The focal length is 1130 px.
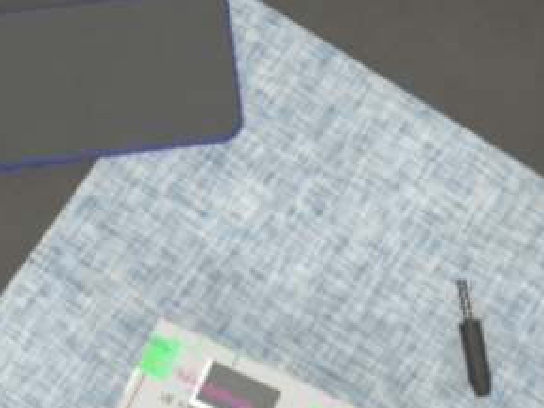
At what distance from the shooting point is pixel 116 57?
0.505m

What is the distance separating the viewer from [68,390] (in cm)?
48.5

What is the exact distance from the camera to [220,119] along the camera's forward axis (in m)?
0.499

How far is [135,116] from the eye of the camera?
50.0 cm

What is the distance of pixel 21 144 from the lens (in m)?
0.498

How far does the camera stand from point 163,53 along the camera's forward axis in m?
0.505

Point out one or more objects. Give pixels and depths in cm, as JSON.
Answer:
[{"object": "phone", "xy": [67, 84], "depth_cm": 50.3}, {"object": "plug", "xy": [473, 346], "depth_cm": 47.8}]

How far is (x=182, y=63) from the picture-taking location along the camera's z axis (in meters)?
0.504
